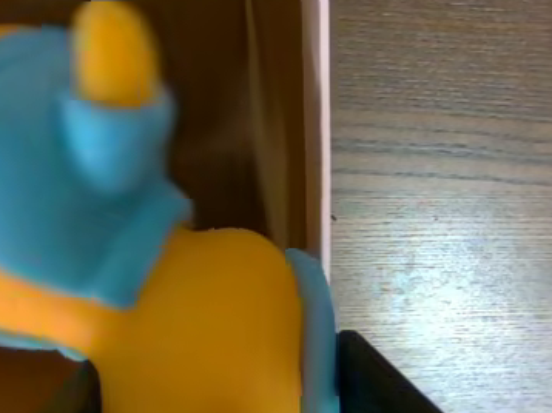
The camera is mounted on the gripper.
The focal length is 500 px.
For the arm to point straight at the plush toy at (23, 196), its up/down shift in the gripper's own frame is 3.1 cm up.
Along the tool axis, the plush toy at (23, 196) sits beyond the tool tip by 0.8 cm.
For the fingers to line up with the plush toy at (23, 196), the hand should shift 3.7 cm left.
